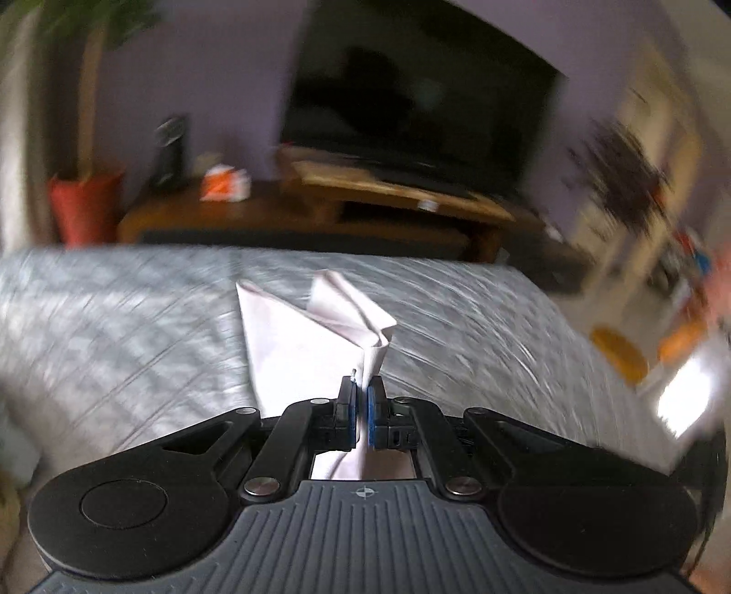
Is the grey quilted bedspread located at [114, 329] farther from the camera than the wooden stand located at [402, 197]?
no
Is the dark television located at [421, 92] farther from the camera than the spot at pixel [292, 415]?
yes
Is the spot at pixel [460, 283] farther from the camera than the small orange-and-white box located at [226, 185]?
no
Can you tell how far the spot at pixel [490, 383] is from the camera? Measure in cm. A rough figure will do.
about 38 cm
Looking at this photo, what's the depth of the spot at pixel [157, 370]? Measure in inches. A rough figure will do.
about 11 in
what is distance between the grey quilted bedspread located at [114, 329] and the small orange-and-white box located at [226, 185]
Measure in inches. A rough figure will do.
about 27 in
